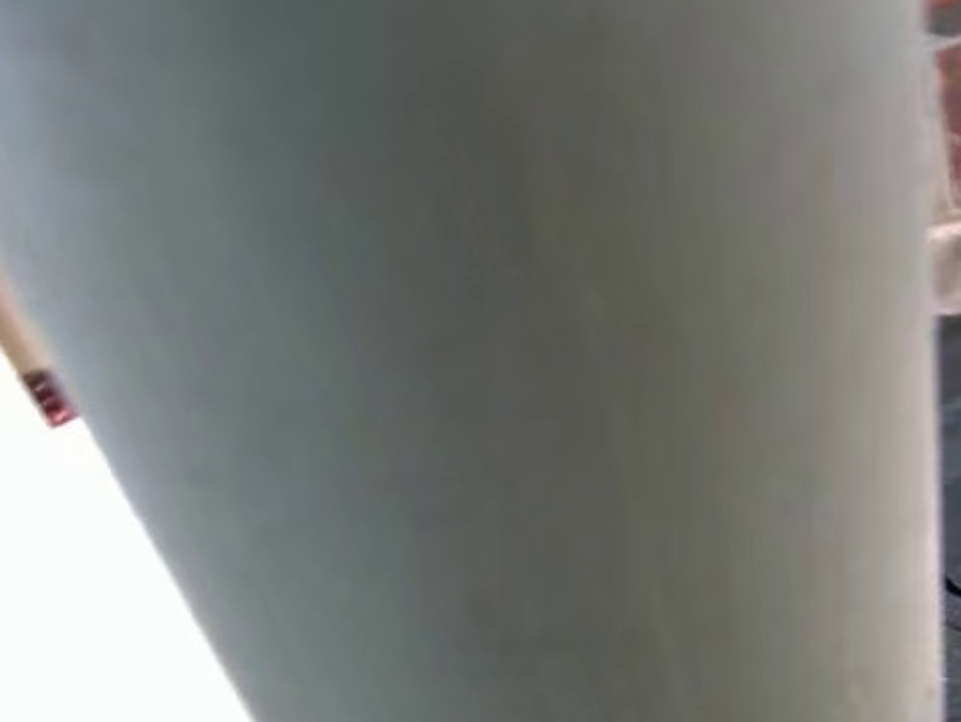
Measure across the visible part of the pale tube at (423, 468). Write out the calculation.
Physical span ≈ 5.6 cm
Edges: (111, 468), (935, 468)
Span in pixels = 935 - 111 = 824 px
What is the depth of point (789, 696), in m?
0.055
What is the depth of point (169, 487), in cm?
5.1
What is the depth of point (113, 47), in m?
0.038
